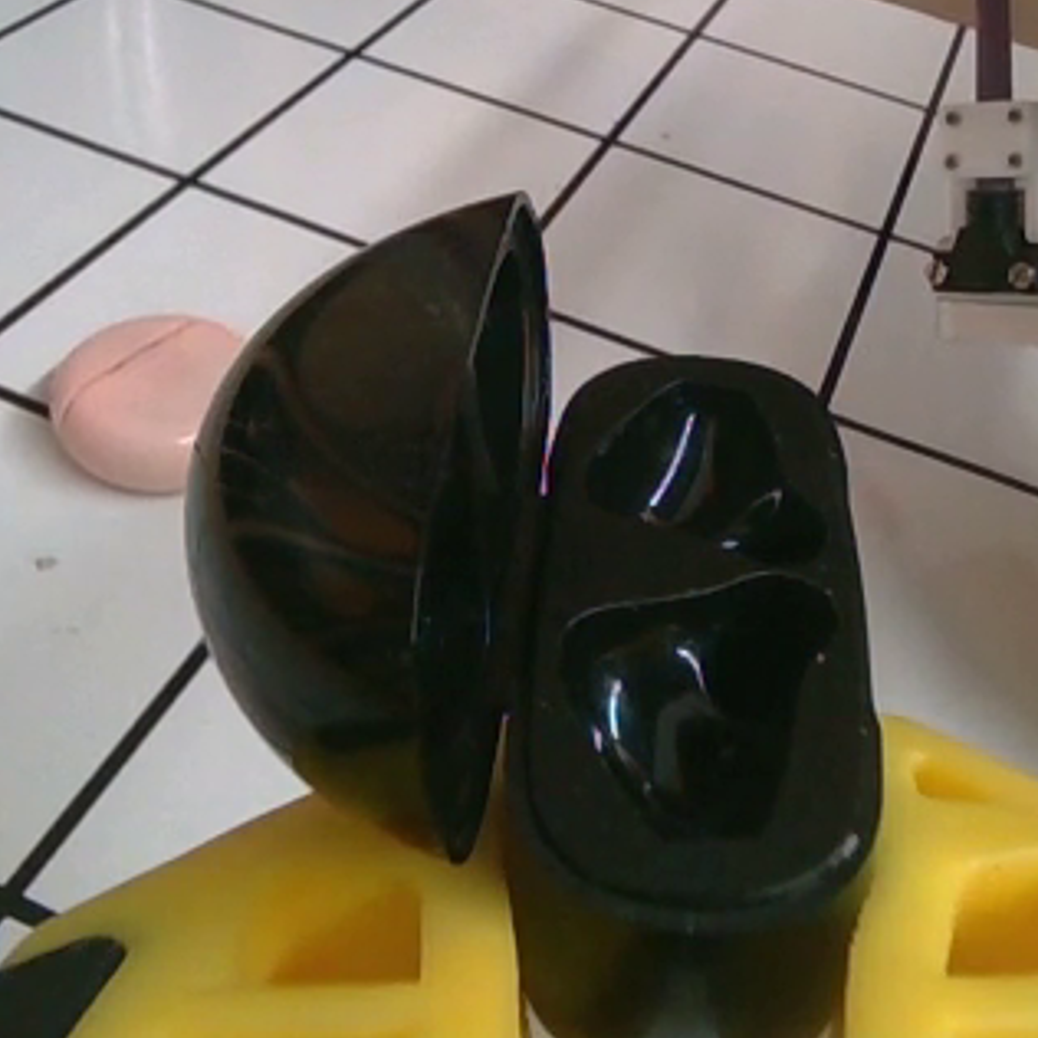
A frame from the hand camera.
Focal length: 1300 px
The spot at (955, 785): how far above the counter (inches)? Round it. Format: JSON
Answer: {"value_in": 7}
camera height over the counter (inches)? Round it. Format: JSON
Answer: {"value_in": 9}
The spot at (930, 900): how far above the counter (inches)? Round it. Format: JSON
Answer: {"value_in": 7}
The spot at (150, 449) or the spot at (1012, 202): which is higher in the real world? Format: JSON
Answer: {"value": "spot at (1012, 202)"}
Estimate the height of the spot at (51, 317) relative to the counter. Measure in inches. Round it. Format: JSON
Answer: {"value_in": 0}
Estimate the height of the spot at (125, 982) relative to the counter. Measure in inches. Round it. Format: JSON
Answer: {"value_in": 7}
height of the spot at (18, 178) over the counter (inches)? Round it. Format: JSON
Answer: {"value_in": 0}
